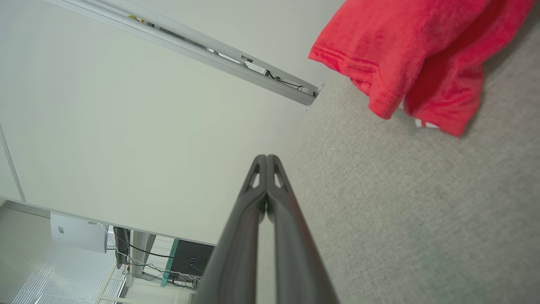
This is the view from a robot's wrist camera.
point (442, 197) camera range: 12.5 centimeters
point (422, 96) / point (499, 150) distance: 5.2 centimeters
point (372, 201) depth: 17.2 centimeters
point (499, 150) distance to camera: 10.6 centimeters
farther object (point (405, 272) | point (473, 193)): point (405, 272)
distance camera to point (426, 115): 13.3 centimeters
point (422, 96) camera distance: 13.7 centimeters
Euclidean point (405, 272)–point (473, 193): 6.5 centimeters
